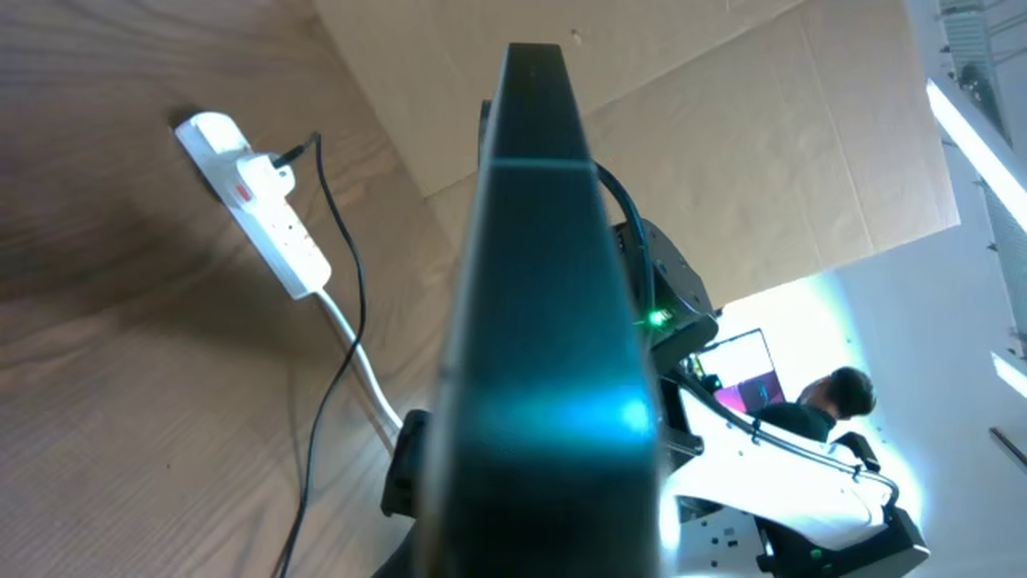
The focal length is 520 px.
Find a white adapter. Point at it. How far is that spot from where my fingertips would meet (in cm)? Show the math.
Where the fingertips would meet: at (511, 474), depth: about 9.5 cm
White adapter: at (251, 185), depth: about 49.9 cm
Ahead = object depth - fingertip depth = 49.9 - 9.5 = 40.4 cm
Right of the fingertips: about -25.5 cm
Down from the fingertips: about -13.4 cm
Distance = sqrt(ahead^2 + right^2 + down^2) = sqrt(40.4^2 + (-25.5)^2 + (-13.4)^2) = 49.6 cm
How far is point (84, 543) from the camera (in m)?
0.32
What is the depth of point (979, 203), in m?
2.98
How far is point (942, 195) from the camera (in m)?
0.77
